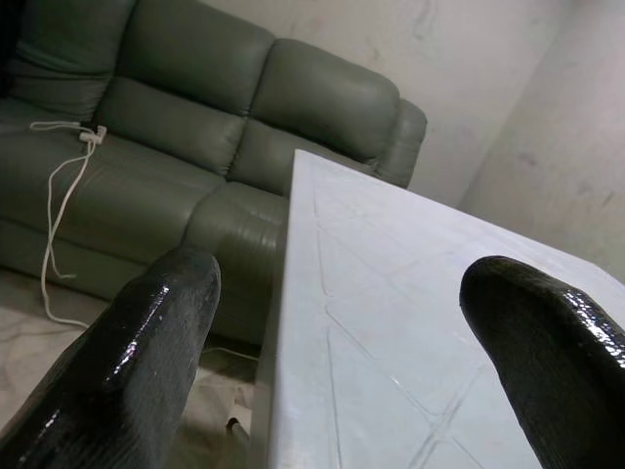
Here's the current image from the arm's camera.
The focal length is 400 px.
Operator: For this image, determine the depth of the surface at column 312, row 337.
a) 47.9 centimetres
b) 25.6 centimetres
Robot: b) 25.6 centimetres
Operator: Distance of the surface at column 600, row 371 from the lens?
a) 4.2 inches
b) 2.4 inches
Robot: b) 2.4 inches
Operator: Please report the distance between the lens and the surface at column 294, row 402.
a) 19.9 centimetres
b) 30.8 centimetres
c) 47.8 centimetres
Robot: a) 19.9 centimetres
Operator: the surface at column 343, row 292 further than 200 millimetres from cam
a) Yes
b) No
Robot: a) Yes
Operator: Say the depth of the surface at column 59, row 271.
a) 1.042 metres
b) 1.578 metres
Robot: a) 1.042 metres
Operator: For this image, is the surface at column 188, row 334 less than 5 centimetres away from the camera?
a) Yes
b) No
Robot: b) No
